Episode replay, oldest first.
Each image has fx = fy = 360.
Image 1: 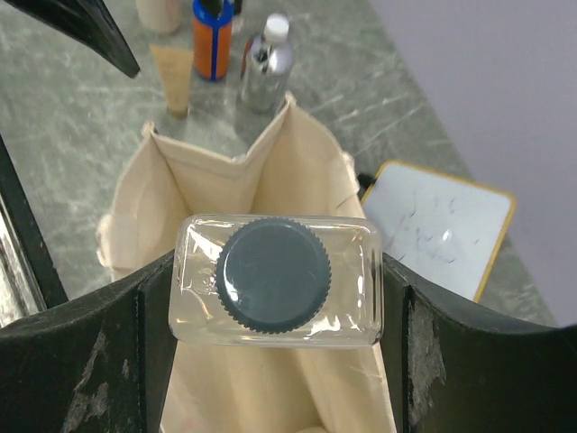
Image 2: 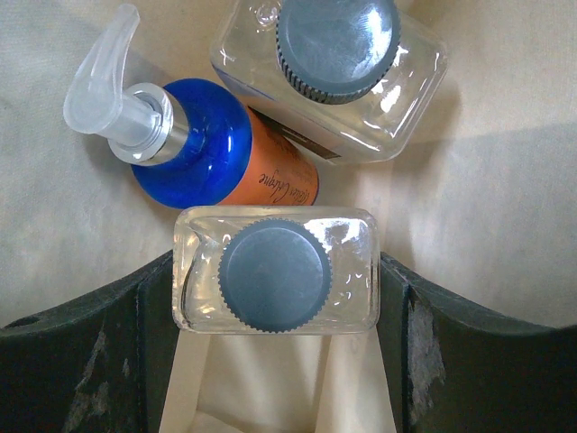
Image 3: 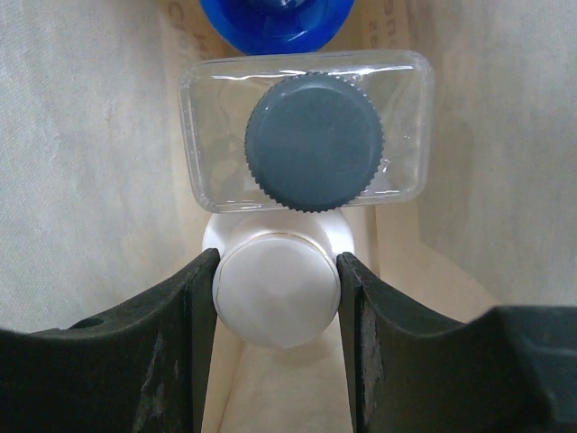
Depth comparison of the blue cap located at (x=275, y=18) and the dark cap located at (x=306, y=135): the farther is the blue cap.
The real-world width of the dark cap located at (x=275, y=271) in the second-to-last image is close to 2.9 cm.
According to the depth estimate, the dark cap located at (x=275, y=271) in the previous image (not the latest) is 9.2 cm from the camera.
